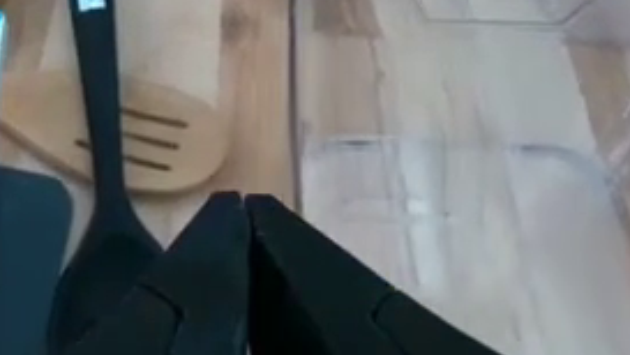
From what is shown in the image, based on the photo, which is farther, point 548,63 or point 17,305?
point 548,63

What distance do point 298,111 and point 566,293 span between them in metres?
0.134

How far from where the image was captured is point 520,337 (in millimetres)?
319

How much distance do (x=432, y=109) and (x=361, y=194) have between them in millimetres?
62

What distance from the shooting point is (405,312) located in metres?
0.073

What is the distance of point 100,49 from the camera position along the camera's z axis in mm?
334

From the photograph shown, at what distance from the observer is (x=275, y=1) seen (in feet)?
1.289

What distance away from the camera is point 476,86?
382mm

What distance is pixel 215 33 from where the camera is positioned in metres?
0.375

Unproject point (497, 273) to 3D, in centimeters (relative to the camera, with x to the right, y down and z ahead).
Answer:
(7.2, 3.8, 33.1)

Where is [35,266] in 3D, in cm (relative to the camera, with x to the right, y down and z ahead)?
(-10.0, 3.2, 26.2)

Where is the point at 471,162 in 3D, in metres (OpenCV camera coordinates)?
(0.068, -0.008, 0.359)

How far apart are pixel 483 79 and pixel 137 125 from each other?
0.171 metres

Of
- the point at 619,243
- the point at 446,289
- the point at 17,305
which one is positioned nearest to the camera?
the point at 17,305

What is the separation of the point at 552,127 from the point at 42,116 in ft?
0.777

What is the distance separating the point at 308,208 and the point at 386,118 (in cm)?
6.3

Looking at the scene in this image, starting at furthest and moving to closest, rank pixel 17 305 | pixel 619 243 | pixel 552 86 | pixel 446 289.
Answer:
pixel 552 86 > pixel 619 243 > pixel 446 289 > pixel 17 305

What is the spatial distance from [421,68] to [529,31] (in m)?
0.066

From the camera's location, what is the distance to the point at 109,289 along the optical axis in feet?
0.930

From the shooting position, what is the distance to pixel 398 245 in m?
0.331

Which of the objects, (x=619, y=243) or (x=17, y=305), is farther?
(x=619, y=243)

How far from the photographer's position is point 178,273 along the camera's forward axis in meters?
0.078

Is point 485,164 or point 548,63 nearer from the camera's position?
point 485,164
